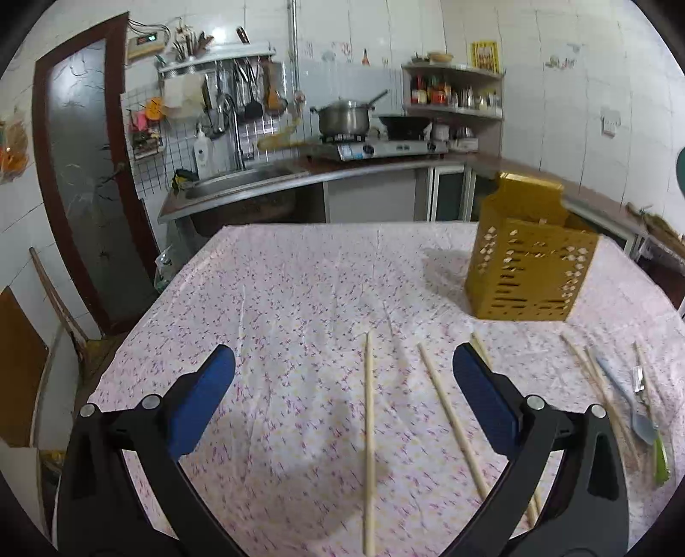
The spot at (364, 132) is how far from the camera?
About 114.8 cm
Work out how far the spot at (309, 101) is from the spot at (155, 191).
About 99.2 cm
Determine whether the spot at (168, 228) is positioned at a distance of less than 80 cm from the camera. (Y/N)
N
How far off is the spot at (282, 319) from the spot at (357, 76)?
About 168.6 cm
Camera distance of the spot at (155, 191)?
About 109.3 cm
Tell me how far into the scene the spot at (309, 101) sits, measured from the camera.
About 128.5 cm
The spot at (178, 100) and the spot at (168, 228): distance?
About 70.0 cm
